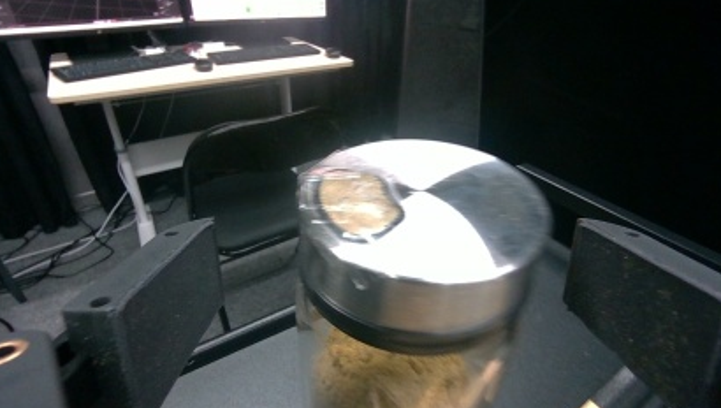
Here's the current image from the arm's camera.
Prompt: Checking: how far is the white desk from my camera right now? Roughly is fine. It may not be in the frame, in which case answer "not visible".
Response: 4 ft

Prompt: Given pixel [259, 182] and pixel [167, 180], return the one farther from the camera.
Response: pixel [167, 180]

Prompt: Is a keyboard visible? True or false?
Response: true

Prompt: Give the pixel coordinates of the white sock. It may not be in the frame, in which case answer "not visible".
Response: not visible

Prompt: Pixel [203, 90] — depth? Roughly is fine.
Response: 6 ft

Prompt: Find the depth of the black chair. Roughly is fine. It may not be in the frame, in which case answer "not visible".
Response: 4 ft

